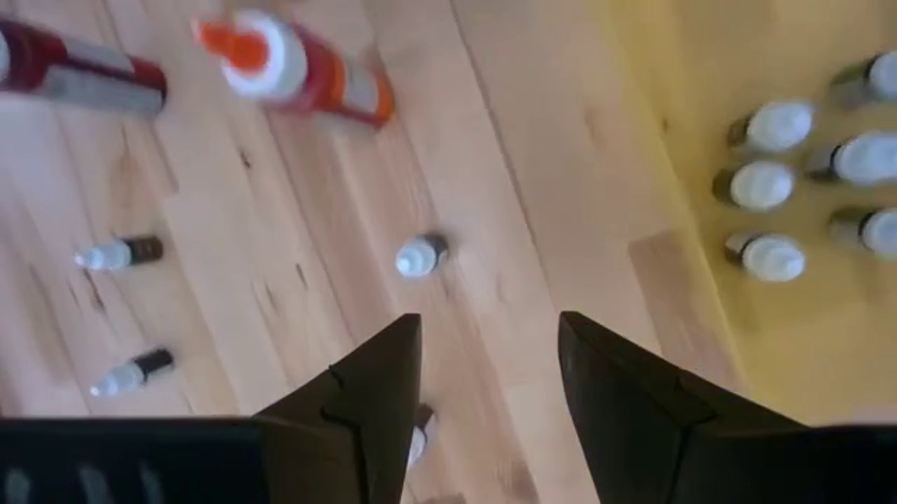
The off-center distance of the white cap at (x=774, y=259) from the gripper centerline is 4.6 in right.
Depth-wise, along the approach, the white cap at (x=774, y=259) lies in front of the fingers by 2.7 in.
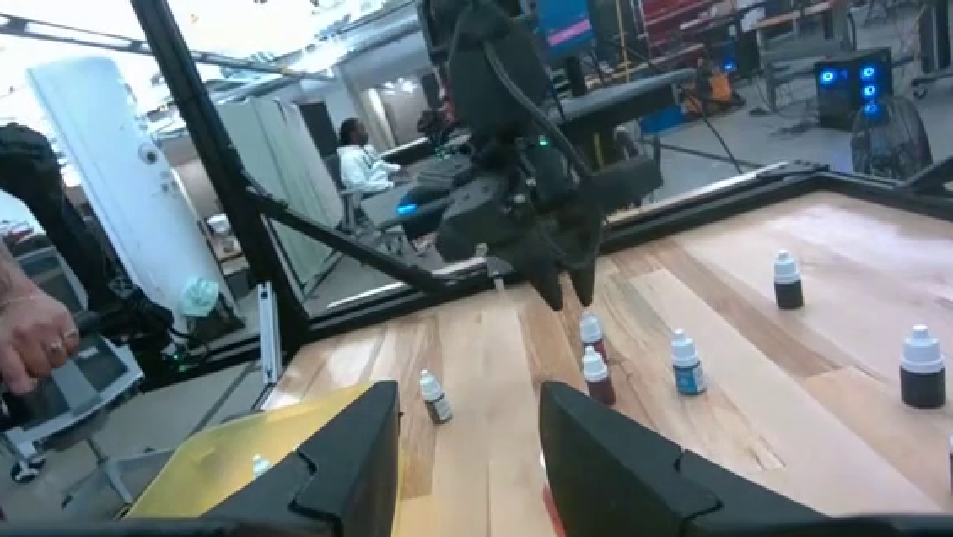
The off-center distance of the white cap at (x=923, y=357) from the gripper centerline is 11.2 in right.
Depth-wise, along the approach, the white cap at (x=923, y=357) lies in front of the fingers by 7.4 in.
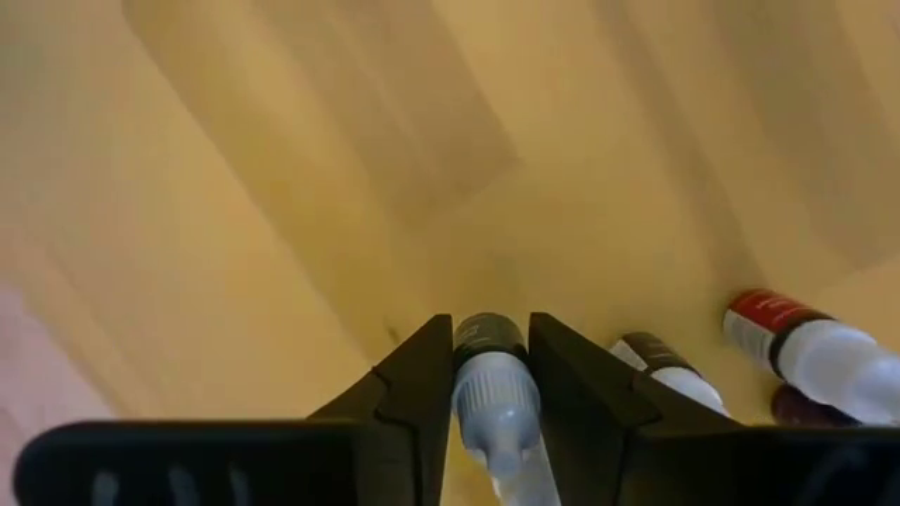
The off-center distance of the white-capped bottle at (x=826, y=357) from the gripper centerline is 2.7 in right.
